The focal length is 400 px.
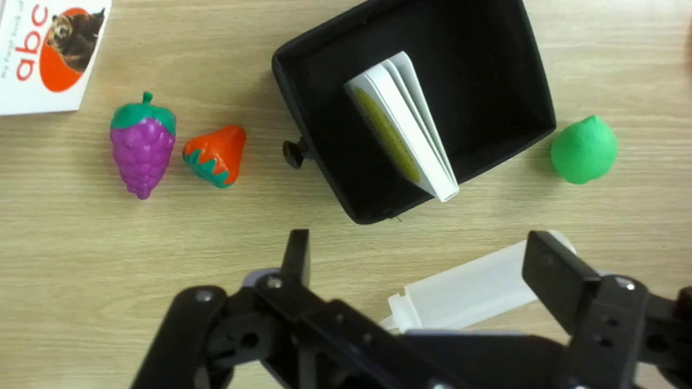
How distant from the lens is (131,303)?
1.175ft

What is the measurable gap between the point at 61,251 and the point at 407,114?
31.5 cm

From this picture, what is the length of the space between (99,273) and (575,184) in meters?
0.441

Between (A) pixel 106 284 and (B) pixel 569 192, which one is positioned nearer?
(A) pixel 106 284

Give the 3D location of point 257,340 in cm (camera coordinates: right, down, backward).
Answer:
(-2.6, 4.2, -11.5)

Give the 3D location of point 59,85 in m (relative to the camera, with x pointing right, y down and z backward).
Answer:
(-0.198, -0.077, -0.275)

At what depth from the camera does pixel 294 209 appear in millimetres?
353

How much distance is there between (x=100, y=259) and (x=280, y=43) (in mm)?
241

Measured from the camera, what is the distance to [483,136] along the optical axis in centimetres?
34.2

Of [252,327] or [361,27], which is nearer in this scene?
[252,327]

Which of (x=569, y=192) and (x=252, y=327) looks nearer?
(x=252, y=327)

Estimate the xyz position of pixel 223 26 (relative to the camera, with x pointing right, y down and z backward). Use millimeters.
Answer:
(-95, -133, -310)

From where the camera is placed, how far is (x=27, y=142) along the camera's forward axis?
31.6 cm

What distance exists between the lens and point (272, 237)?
14.05 inches

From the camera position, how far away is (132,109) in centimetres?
28.2

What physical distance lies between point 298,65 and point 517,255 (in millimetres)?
256

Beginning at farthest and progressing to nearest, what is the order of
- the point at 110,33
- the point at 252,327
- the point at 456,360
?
the point at 110,33
the point at 252,327
the point at 456,360

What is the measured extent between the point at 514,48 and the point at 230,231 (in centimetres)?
27.3

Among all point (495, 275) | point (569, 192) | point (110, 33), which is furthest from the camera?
point (569, 192)

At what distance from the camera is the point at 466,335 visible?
3.79 inches

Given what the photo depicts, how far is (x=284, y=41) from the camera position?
0.318 meters

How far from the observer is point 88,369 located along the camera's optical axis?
1.215 feet

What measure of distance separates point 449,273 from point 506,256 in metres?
0.054
